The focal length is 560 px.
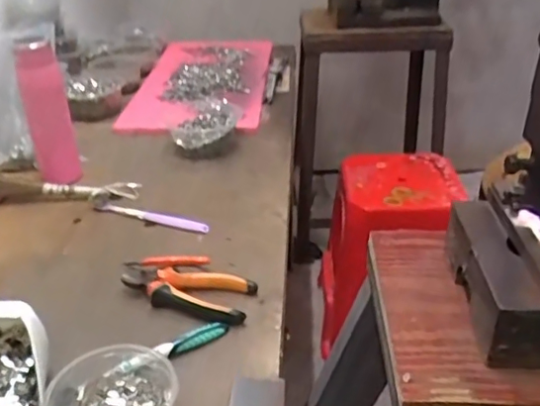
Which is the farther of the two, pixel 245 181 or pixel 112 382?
pixel 245 181

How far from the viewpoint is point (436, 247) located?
2.533 ft

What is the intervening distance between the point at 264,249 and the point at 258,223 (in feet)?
0.211

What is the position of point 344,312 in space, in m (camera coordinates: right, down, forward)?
(0.190, 0.279, 1.432)

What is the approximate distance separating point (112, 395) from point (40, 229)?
1.098 ft

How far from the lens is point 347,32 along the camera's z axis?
5.145 feet

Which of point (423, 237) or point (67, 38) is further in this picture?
point (67, 38)

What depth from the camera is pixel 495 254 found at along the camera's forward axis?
61.9 cm

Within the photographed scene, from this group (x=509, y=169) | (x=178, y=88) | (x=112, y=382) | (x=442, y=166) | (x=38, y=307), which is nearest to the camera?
(x=112, y=382)

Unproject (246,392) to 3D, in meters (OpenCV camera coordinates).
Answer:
(-0.021, 0.171, 0.505)

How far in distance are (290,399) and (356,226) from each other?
1.511 feet

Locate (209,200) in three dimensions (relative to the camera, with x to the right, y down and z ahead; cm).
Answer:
(-8.6, -0.3, 79.4)

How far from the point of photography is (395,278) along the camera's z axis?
2.330ft

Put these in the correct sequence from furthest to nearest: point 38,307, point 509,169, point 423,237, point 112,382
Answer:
1. point 423,237
2. point 38,307
3. point 509,169
4. point 112,382

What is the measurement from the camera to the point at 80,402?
48.5 centimetres

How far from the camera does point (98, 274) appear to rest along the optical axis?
2.212 feet

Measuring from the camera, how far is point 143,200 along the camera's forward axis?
80.7 centimetres

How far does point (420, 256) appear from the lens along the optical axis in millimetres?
752

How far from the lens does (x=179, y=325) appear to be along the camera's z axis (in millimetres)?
605

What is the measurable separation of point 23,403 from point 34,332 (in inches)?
2.35

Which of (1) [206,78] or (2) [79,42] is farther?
(2) [79,42]

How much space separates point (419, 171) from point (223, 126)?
683 millimetres

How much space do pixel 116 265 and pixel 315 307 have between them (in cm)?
116.8
